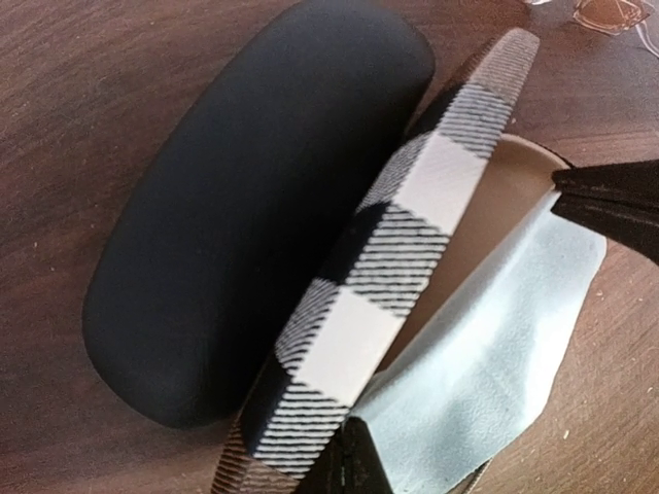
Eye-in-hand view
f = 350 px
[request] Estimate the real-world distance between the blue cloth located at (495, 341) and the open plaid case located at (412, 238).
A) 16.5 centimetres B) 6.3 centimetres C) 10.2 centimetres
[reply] B
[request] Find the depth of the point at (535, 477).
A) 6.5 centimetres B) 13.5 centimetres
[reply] B
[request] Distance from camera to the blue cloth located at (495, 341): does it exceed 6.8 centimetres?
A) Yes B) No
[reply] A
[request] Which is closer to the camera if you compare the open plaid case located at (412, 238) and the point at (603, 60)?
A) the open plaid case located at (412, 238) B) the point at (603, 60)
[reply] A
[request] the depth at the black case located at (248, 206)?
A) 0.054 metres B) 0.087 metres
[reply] B
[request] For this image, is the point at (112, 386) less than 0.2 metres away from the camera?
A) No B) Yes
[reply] B
